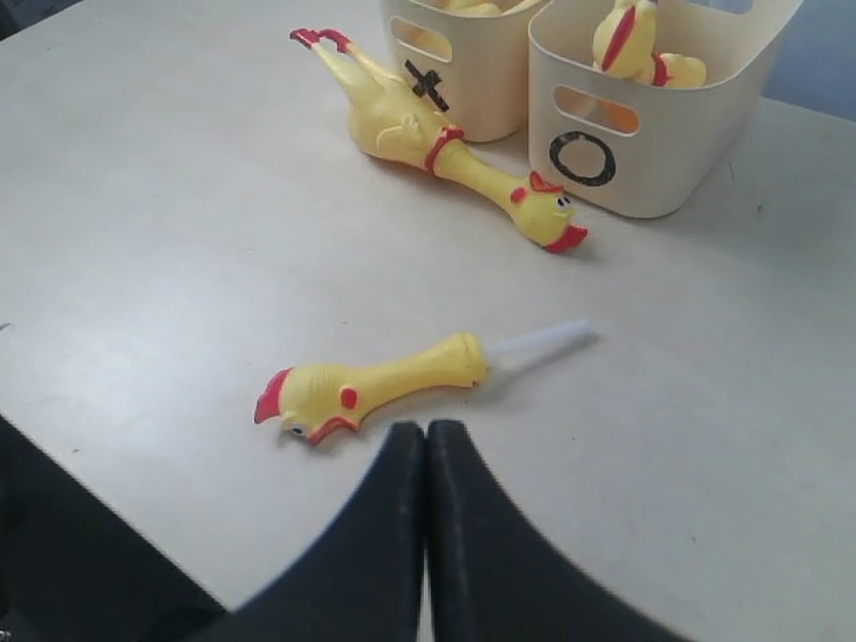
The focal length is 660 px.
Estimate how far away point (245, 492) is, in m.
0.454
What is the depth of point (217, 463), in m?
0.470
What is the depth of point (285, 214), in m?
0.636
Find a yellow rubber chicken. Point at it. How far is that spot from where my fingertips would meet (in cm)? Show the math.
Where the fingertips would meet: at (422, 467), depth ≈ 12.0 cm
Yellow rubber chicken: at (393, 123), depth ≈ 61.2 cm
Ahead = object depth - fingertip depth = 61.2 - 12.0 = 49.2 cm
Right of the fingertips ≈ -2.9 cm
Down from the fingertips ≈ -18.9 cm
Distance = √(ahead² + right² + down²) = √(49.2² + (-2.9)² + (-18.9)²) = 52.8 cm
